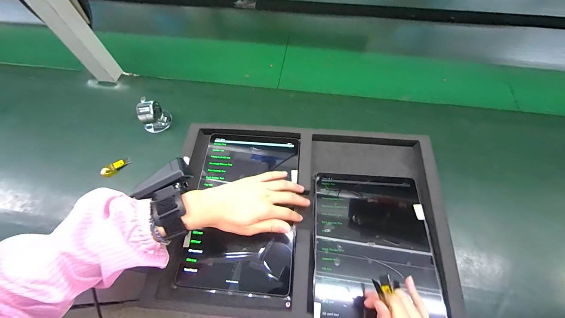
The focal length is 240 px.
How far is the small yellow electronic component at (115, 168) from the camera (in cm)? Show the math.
Endpoints: (100, 175), (130, 160)
True size ≈ 6.2 cm
Apparent size = √((130 − 100)² + (175 − 160)²) = 34 px
Depth = focal length × true size ÷ apparent size = 240 × 6.2 ÷ 34 = 43.8 cm
